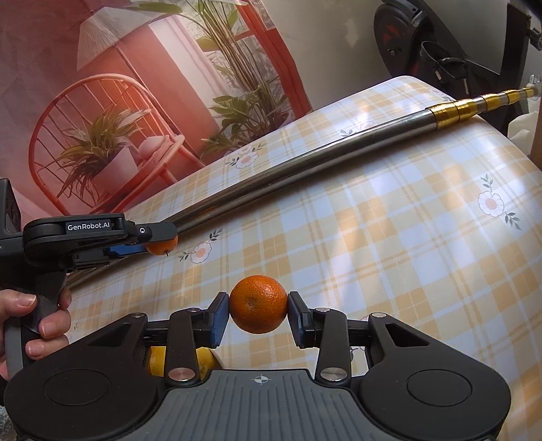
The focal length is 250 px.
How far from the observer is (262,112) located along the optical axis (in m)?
0.833

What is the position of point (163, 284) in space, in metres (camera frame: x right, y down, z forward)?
(-0.137, 0.080, 0.302)

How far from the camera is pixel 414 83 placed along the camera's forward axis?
345 millimetres

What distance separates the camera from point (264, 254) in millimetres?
262

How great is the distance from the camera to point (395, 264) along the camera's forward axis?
0.196 meters

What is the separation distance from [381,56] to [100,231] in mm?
1354

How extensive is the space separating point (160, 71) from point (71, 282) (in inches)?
22.75

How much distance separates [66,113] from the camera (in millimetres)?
463

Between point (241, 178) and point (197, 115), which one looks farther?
point (197, 115)

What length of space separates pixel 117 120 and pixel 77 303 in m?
0.470

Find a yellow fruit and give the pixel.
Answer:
(156, 357)

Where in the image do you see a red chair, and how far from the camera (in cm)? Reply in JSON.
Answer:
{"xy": [106, 144], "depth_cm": 57.1}

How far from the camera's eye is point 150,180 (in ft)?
2.266

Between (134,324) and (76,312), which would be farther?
(76,312)

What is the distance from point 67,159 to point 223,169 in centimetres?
47.4

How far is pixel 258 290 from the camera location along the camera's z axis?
0.427 ft

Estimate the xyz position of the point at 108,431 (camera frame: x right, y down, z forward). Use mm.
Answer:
(-30, 39, 29)

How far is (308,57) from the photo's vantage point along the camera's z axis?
109.3 centimetres

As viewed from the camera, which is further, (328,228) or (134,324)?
(328,228)
